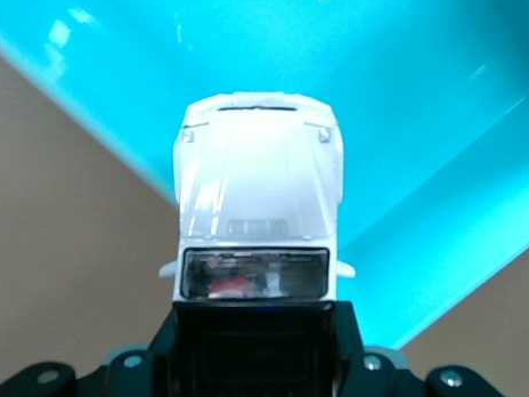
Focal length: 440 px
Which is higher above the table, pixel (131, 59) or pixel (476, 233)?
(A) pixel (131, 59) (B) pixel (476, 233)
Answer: B
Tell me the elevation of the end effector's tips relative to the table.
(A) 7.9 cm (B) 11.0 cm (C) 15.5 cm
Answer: C
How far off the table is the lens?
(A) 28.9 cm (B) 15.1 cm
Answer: A
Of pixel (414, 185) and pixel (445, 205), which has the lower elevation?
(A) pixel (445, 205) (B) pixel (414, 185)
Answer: B
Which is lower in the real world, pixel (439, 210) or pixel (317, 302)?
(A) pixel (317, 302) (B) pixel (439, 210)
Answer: B
